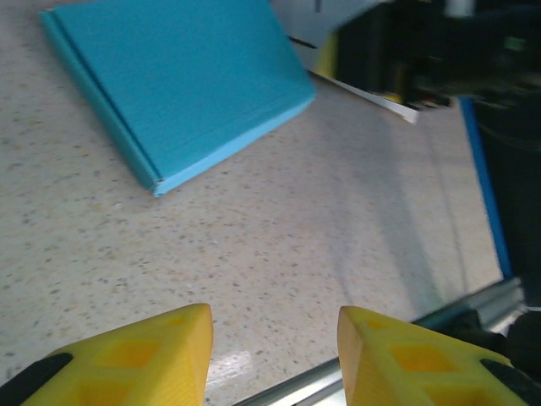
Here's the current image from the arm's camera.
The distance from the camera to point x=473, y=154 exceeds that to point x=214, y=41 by 37 centimeters.
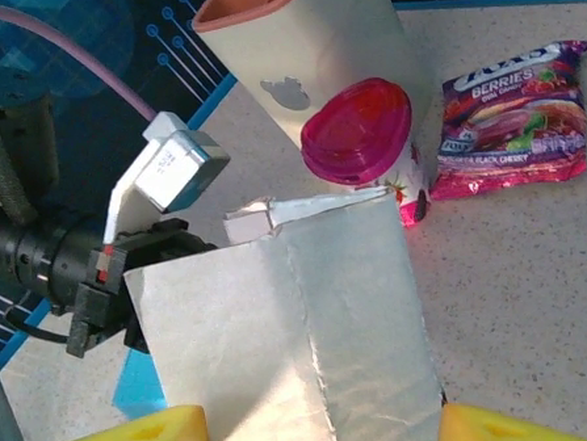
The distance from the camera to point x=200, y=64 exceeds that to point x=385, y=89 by 45 centimeters.
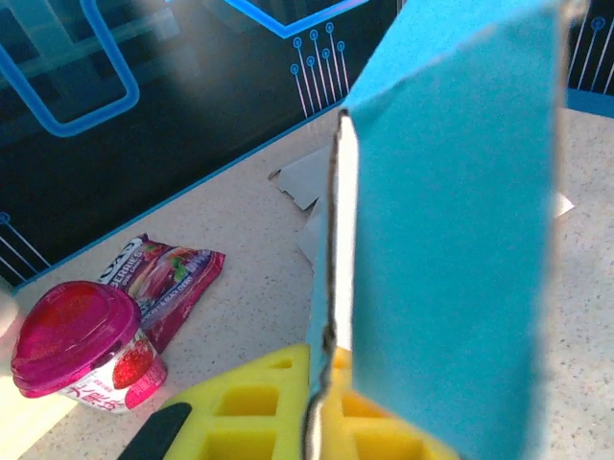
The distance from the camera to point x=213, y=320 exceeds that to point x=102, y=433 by 7 centimeters.
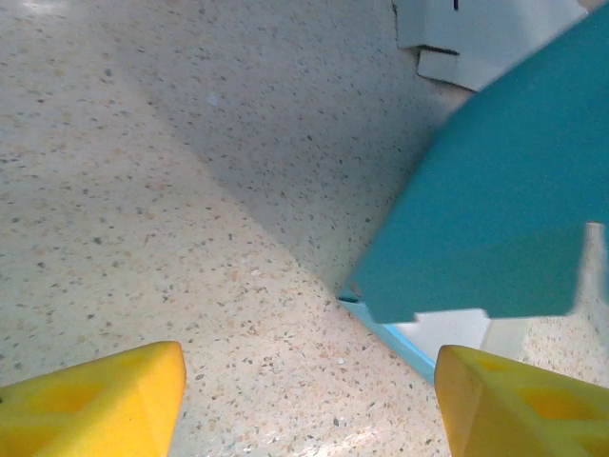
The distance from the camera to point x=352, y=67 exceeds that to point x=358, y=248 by 4 centimeters.
